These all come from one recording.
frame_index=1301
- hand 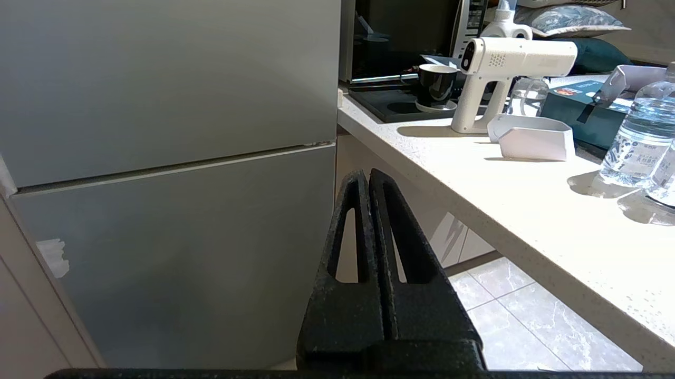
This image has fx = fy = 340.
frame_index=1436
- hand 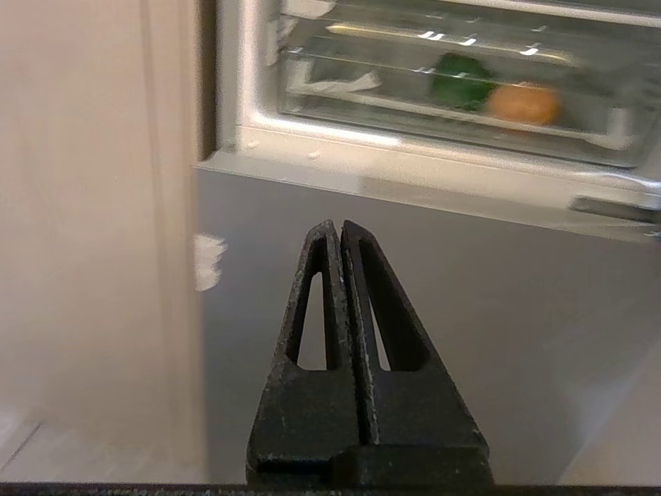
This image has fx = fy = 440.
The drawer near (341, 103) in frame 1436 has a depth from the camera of 57 centimeters.
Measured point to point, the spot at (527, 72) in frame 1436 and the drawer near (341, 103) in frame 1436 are 22 centimeters apart.
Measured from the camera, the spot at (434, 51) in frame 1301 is 101 centimeters away.
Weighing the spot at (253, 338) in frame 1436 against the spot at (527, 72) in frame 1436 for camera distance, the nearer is the spot at (527, 72) in frame 1436.
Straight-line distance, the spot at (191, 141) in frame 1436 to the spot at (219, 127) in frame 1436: 6 centimeters.
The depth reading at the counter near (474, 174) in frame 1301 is 56 centimeters.
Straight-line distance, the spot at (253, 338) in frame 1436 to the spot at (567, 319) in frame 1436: 42 centimeters.
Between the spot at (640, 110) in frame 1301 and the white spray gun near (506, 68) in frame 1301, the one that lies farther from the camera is the white spray gun near (506, 68) in frame 1301.
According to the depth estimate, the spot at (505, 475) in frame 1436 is 72 centimeters from the camera.
